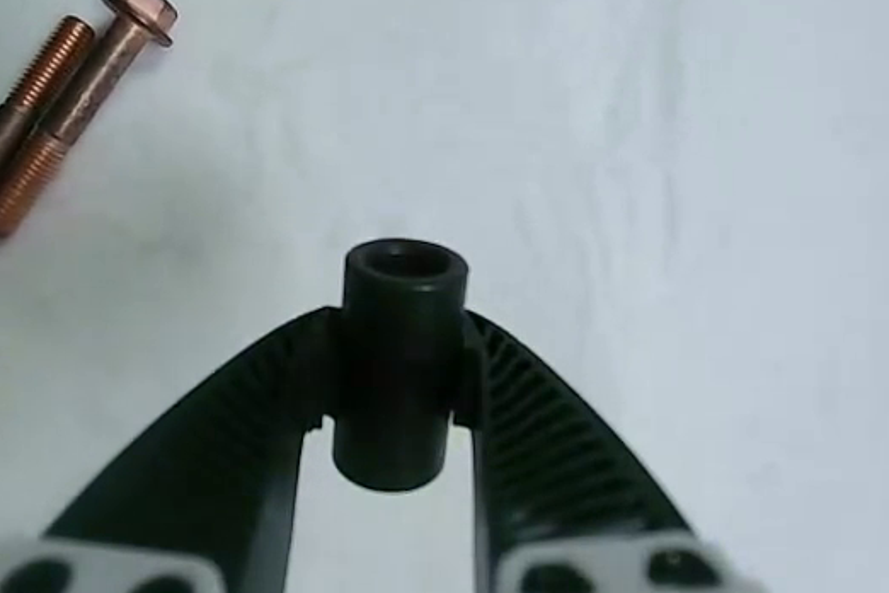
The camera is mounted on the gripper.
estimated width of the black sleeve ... 0.022 m.
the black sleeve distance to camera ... 0.122 m.
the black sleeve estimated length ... 0.043 m.
